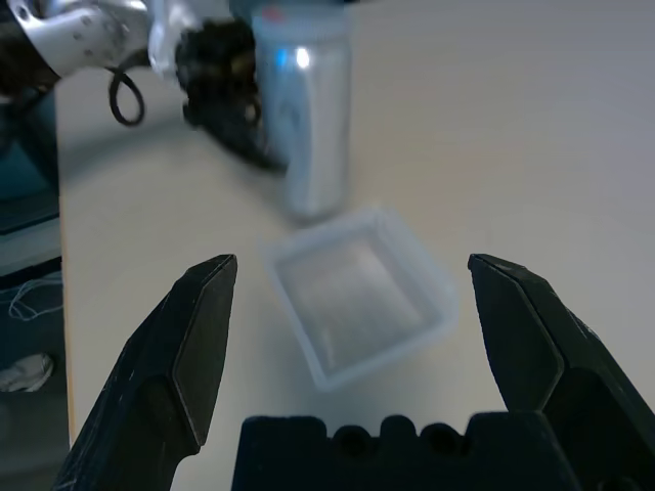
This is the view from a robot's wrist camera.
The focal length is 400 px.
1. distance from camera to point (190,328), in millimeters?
87 mm
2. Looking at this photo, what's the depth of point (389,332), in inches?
10.8 in
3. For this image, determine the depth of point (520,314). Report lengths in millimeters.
94 mm
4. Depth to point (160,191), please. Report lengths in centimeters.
40.4 cm
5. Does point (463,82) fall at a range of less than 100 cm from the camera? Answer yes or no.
yes
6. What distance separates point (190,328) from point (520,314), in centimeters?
7.5 cm
